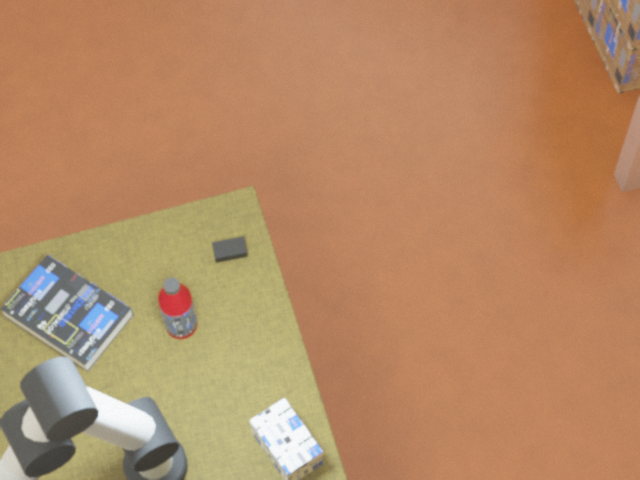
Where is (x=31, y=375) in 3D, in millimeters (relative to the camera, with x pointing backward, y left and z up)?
(-2172, 442, -207)

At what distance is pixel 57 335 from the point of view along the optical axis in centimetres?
274.1

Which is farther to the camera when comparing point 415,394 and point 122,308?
point 415,394

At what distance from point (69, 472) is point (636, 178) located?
172.8cm

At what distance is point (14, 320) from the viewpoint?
9.111 feet

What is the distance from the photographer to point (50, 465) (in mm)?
2266

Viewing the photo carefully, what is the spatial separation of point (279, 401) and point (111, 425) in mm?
422

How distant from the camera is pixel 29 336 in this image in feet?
9.103

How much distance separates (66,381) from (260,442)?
57.3cm

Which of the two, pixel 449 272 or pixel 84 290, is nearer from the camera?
pixel 84 290

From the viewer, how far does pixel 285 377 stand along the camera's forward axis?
272.4 cm

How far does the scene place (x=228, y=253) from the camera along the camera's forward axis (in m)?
2.828

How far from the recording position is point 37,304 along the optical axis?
2.773 m

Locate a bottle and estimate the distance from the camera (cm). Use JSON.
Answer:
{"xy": [177, 309], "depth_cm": 265.2}

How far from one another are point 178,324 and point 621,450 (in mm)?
1238

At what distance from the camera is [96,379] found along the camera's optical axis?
273.0 centimetres

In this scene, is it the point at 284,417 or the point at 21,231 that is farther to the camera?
the point at 21,231

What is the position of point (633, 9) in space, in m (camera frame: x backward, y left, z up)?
(-3.568, -0.788, 0.580)

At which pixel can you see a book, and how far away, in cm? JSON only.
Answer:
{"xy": [67, 312], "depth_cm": 276.3}
